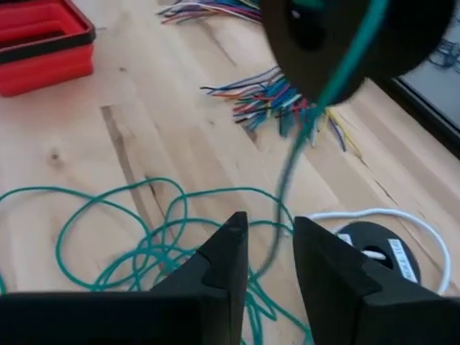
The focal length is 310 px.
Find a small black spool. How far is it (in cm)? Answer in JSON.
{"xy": [366, 235], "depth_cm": 24.0}
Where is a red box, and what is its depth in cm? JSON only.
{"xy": [6, 23], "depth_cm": 34.4}
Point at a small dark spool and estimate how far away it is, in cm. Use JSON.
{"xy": [310, 33], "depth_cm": 11.4}
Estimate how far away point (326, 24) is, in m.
0.11
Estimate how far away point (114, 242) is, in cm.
23.8
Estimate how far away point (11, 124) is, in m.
0.29
